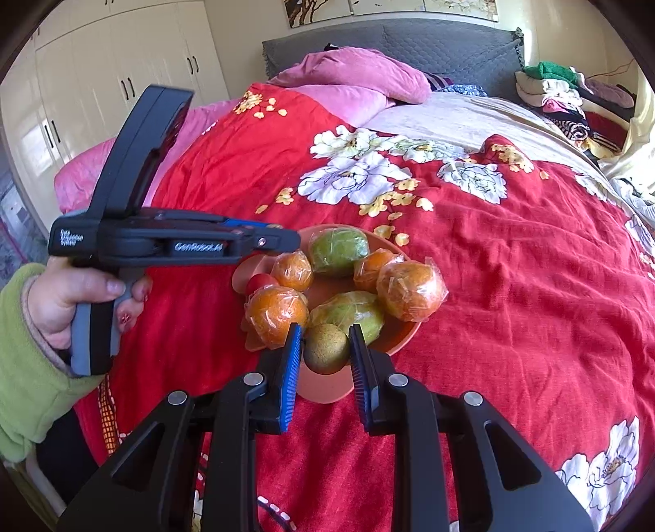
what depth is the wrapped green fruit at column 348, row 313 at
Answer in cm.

15.8 cm.

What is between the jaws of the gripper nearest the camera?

A small round brownish-green fruit

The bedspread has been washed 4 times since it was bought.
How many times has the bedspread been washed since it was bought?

4 times

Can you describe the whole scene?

A bowl of fruit, some of it wrapped in clear plastic, sits on a bed with a red floral cover. A gripper reaches in from the bottom of the view, while a hand in a green sleeve holds another gripper device on the left. Behind are a grey headboard, white cupboards and a stack of folded cloth.

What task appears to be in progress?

Picking up or placing fruit at a bowl

